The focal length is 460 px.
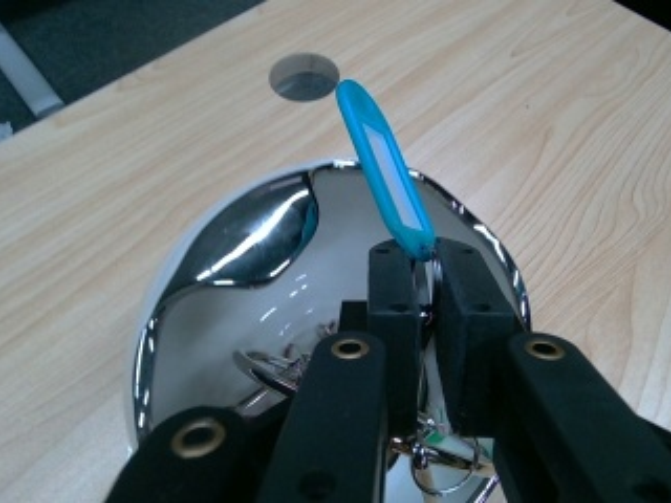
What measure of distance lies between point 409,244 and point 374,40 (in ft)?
0.92

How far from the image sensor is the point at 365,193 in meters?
0.16

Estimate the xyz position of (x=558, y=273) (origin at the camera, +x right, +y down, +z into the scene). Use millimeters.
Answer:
(126, 13, 247)

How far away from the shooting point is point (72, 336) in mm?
241

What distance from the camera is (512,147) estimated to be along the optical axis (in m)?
0.29

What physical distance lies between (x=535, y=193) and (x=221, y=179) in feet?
0.64

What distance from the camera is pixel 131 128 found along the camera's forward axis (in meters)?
0.30

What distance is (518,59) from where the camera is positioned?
0.33 m

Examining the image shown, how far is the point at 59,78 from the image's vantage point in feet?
4.07

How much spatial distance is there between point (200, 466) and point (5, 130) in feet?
4.36

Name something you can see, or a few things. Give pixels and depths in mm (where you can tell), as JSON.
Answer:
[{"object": "shiny chrome metal bowl", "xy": [246, 225], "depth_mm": 130}, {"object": "white label window", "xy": [382, 166]}]

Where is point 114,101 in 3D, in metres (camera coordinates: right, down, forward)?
(-0.147, -0.100, 0.317)

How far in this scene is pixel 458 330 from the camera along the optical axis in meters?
0.08

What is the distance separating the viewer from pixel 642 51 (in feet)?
1.09

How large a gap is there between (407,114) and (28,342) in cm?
25.4

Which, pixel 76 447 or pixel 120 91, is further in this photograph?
pixel 120 91

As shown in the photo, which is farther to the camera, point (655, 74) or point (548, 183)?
point (655, 74)

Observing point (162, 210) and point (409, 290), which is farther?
point (162, 210)
